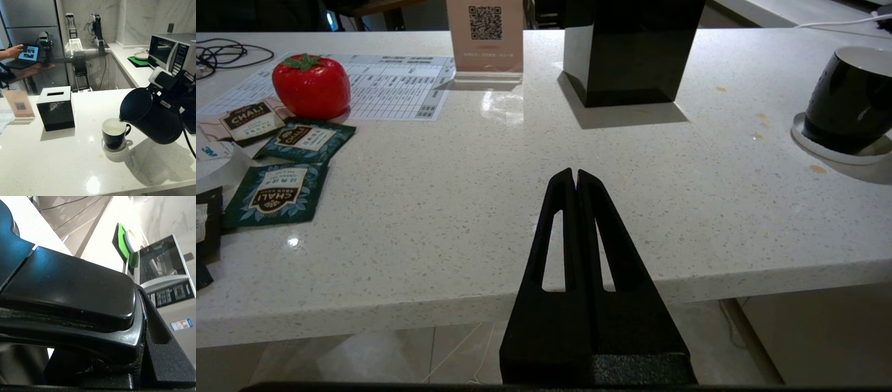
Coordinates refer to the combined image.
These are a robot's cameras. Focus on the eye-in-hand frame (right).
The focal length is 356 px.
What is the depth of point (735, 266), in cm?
29.4
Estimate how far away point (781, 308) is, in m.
0.947
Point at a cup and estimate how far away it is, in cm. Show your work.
Position in the image: (849, 104)
Opposite edges: (841, 152), (862, 47)
Size in pixels = √((862 - 841)² + (152 - 47)²) = 107 px
Actual size ≈ 12.1 cm
Distance from the camera = focal length · actual size / size in pixels = 356 · 12.1 / 107 = 40.3 cm
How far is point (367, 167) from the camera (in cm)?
38.0
